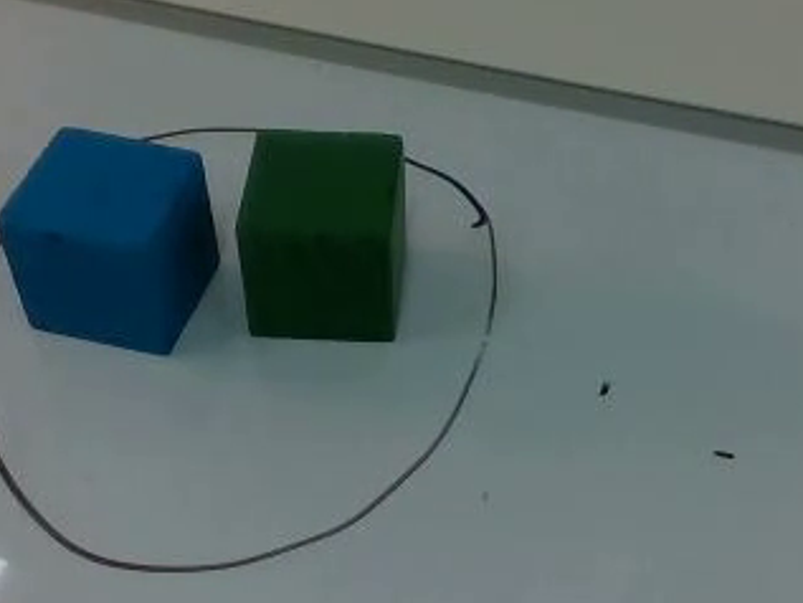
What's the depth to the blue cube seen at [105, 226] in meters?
Estimated at 0.477 m.

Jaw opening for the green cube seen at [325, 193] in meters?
Just about 0.051 m.

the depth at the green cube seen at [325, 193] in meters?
Roughly 0.483 m from the viewpoint.

